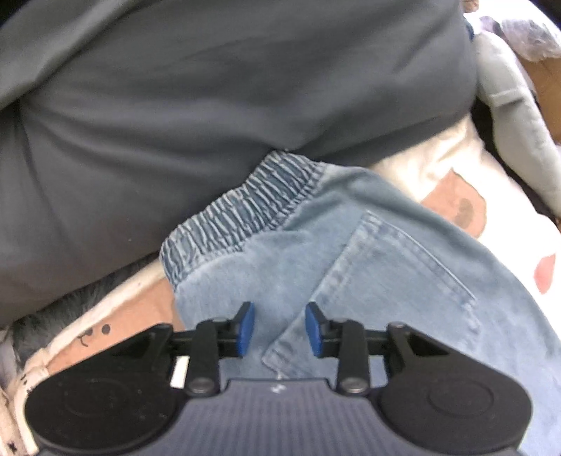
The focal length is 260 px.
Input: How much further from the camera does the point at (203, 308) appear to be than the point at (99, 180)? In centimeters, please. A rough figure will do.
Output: 4cm
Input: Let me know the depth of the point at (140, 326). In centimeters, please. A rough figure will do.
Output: 20cm
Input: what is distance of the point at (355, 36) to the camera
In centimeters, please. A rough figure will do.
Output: 14cm
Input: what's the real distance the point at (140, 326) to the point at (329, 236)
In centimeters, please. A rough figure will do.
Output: 18cm
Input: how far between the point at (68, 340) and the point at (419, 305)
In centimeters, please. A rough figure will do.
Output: 34cm
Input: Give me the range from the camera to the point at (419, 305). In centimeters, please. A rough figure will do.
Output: 19cm
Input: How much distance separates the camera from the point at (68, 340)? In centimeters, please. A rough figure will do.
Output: 19cm
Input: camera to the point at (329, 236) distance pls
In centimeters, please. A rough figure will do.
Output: 20cm
